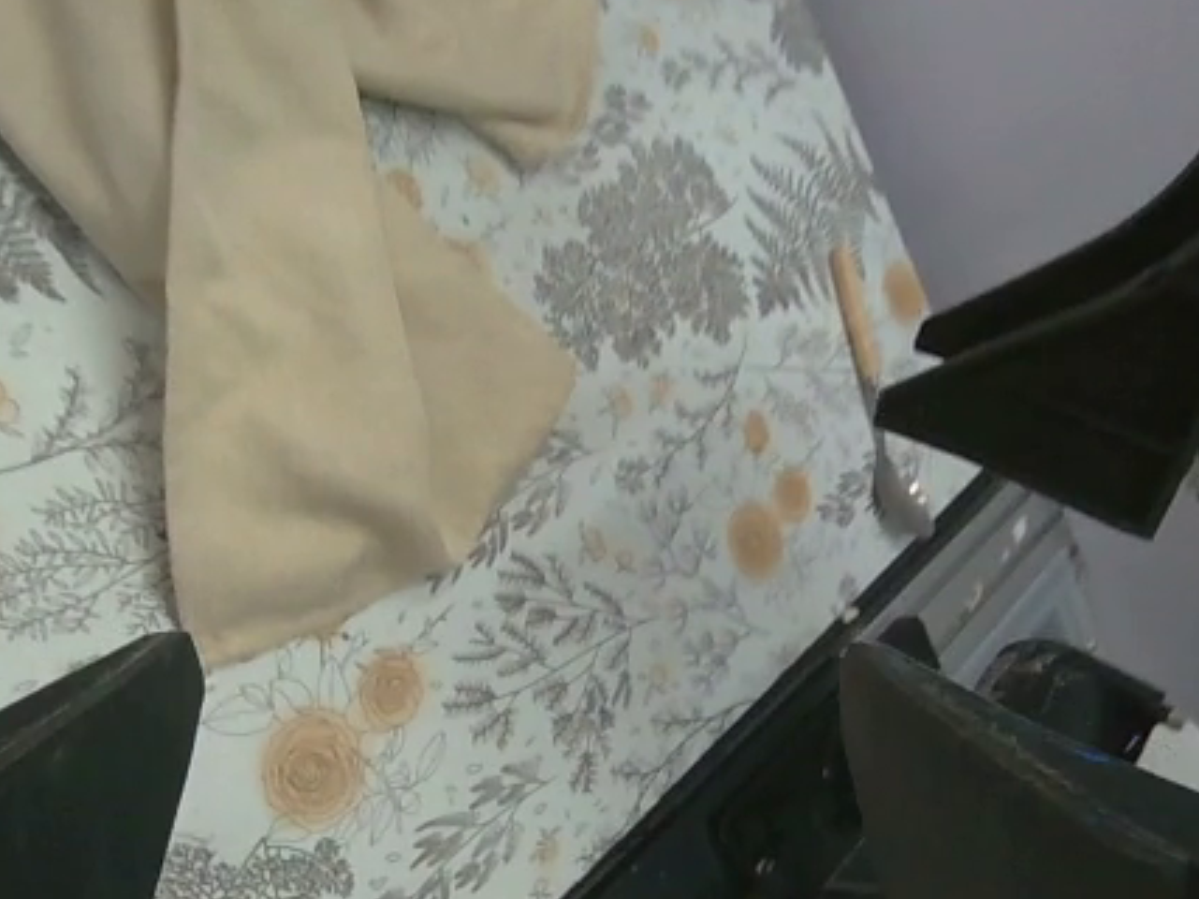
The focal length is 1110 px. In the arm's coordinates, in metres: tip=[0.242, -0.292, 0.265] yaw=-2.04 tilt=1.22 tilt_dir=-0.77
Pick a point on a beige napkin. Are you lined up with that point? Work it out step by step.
Beige napkin: pixel (169, 18)
Spot straight below the gripper: (19, 733)
Error right in the picture ≈ 0.009 m
Error up in the picture ≈ 0.225 m
Picture right, in the arm's axes = (cos(yaw), sin(yaw)) = (cos(-2.04), sin(-2.04)) = (-0.452, -0.892)
Picture up, in the arm's axes = (-sin(yaw), cos(yaw)) = (0.892, -0.452)
Move = error right × picture right + error up × picture up = 0.009 × (-0.452, -0.892) + 0.225 × (0.892, -0.452) = (0.197, -0.110) m
New position = tip + move = (0.242, -0.292) + (0.197, -0.110) = (0.439, -0.402) m
Distance to move = √(0.197² + (-0.110)²) = 0.226 m
Lined up (within 0.02 m)? 0.226 ≥ 0.02, so no
